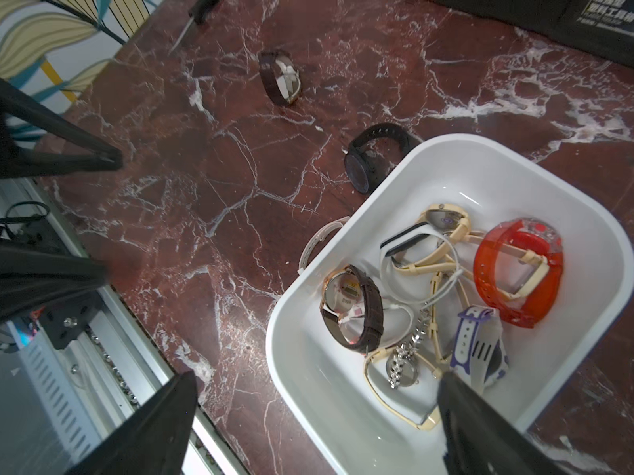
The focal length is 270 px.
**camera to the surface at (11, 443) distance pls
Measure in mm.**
300 millimetres

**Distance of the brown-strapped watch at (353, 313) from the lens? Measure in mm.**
237 millimetres

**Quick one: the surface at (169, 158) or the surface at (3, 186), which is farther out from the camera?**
the surface at (3, 186)

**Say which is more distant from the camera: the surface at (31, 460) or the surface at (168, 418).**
the surface at (31, 460)

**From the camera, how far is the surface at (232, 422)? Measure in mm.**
262 millimetres

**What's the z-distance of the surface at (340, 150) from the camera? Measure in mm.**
315 millimetres

